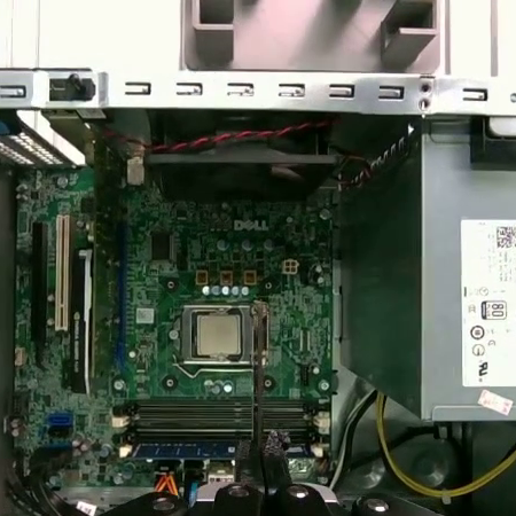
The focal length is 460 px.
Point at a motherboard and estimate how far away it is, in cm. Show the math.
Location: (153, 297)
Edge pixels: (16, 316), (331, 326)
Span in the image = √((331 − 16)² + (326 − 316)²) = 315 px
Physical span ≈ 24.2 cm
Depth = focal length × physical span ÷ span in the image = 460 × 24.2 ÷ 315 = 35.3 cm
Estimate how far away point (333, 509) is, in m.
0.107
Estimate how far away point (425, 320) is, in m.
0.210
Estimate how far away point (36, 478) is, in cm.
29.6
